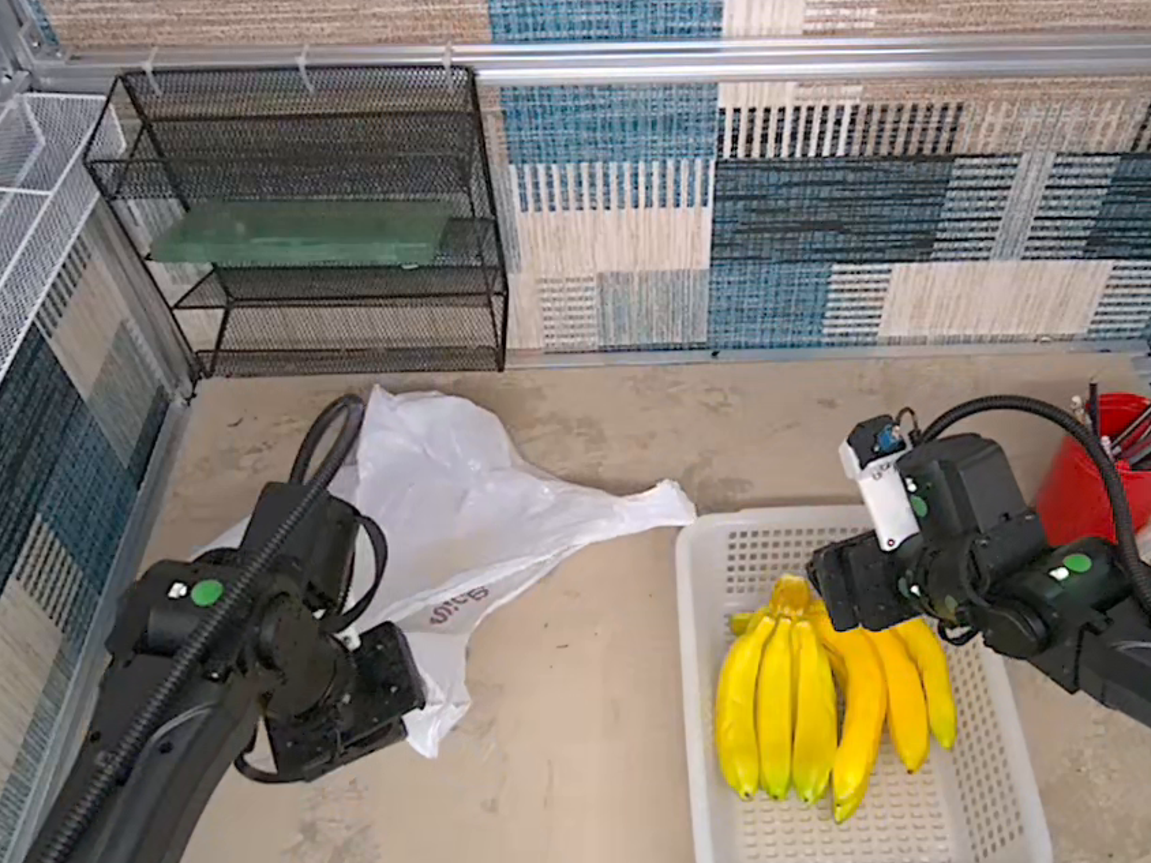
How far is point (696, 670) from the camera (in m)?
0.858
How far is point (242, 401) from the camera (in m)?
1.230
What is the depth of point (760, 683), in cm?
90.5
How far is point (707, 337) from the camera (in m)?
1.262
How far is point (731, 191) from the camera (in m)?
1.110
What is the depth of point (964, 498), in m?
0.632
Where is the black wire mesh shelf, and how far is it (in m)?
(340, 218), 1.060 m
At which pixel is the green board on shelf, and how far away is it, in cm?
(209, 235), 100.6 cm
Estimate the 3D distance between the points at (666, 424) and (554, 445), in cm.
12.9
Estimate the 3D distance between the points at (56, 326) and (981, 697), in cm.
93.4
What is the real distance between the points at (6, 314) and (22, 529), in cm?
29.0
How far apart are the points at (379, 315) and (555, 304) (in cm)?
20.8
